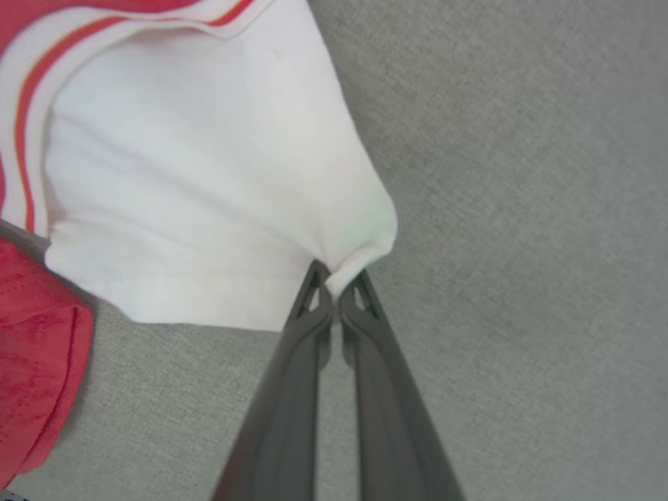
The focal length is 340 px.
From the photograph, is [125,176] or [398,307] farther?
[398,307]

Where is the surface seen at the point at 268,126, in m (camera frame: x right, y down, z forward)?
(-0.025, -0.046, 0.127)

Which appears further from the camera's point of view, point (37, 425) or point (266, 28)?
point (37, 425)

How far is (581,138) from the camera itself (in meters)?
0.150

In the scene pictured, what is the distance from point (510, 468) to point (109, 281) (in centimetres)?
22.5

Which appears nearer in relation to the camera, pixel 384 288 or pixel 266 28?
pixel 266 28

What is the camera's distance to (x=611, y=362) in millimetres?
179

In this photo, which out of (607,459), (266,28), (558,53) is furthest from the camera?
(607,459)

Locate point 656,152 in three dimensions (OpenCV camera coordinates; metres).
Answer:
(0.153, -0.047, 0.156)

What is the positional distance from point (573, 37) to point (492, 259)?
0.102 metres

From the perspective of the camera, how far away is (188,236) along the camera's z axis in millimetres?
134

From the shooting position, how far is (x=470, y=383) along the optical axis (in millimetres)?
171

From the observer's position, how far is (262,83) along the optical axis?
0.408 feet

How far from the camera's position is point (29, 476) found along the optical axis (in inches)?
6.52

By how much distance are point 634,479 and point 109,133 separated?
0.339 meters

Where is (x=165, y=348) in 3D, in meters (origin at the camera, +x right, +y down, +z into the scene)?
(-0.076, 0.044, 0.152)

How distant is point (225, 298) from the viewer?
0.146 metres

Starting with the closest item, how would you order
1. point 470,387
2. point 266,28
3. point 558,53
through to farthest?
point 266,28 < point 558,53 < point 470,387

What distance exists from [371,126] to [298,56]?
0.038m

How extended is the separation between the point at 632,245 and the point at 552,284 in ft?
0.150

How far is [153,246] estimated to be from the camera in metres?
0.135

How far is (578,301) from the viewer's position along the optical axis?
0.167m

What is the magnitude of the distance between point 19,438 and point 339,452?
148 millimetres
